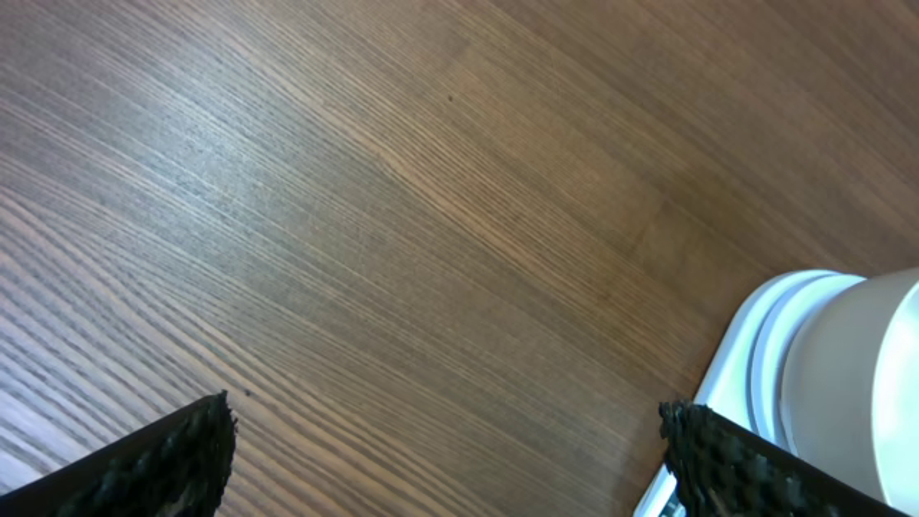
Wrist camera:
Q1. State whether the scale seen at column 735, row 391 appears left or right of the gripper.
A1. right

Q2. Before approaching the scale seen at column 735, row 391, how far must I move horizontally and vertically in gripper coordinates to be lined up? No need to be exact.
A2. 17 centimetres to the right / 12 centimetres down

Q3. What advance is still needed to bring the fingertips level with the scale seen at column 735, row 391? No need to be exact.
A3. roughly 15 centimetres

